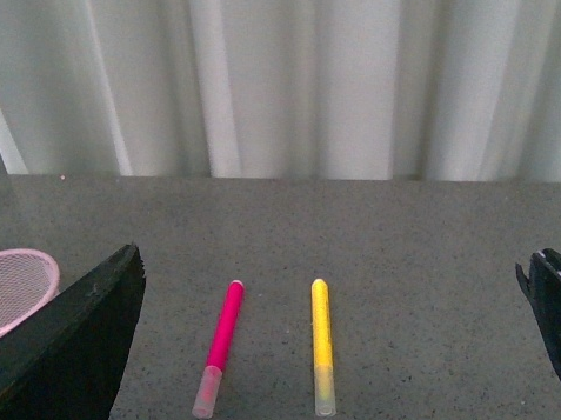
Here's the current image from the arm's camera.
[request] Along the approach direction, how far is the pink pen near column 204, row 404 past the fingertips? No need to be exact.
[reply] I'd say 14 cm.
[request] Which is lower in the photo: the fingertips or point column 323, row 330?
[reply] In the photo, point column 323, row 330 appears lower than the fingertips.
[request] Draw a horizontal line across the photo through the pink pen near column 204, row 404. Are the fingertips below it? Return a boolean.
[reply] False.
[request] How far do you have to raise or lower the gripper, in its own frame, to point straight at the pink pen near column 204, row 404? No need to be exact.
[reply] Move the gripper 27 cm down.
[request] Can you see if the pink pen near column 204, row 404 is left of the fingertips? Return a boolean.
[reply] True
